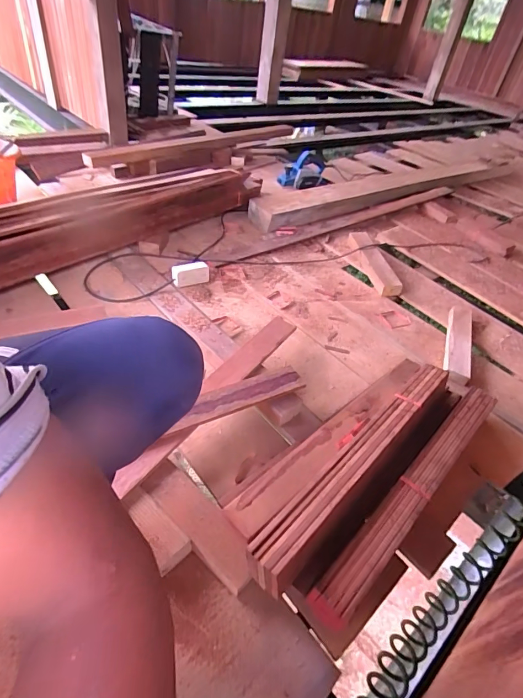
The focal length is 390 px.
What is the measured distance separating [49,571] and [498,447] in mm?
944

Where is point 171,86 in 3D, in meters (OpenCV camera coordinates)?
(-0.529, -1.535, 2.299)

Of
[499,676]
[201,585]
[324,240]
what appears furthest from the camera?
[324,240]

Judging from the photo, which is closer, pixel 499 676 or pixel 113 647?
pixel 113 647

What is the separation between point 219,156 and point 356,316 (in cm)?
131.0

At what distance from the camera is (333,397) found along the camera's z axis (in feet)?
3.128

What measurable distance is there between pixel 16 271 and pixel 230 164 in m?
1.353

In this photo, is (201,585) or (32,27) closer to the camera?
(201,585)

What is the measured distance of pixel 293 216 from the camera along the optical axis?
1.589 m

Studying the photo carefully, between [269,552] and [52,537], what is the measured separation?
43.3 centimetres

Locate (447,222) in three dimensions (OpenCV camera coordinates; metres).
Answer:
(0.834, -0.565, 1.758)

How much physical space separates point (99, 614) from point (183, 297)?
1.011 m

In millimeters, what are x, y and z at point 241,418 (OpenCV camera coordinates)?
(-44, 152, 854)

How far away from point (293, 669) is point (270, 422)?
0.415 meters

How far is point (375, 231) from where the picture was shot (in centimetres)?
168.5

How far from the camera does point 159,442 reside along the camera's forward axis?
2.380ft

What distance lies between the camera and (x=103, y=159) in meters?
1.627

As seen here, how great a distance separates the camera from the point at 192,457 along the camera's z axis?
790 mm

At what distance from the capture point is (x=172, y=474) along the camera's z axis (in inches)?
27.70

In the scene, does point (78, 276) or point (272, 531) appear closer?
point (272, 531)

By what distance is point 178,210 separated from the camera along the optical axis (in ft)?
4.448

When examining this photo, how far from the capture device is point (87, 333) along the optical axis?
388 millimetres

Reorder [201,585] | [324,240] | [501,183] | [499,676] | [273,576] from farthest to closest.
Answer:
[501,183] > [324,240] > [201,585] > [273,576] > [499,676]
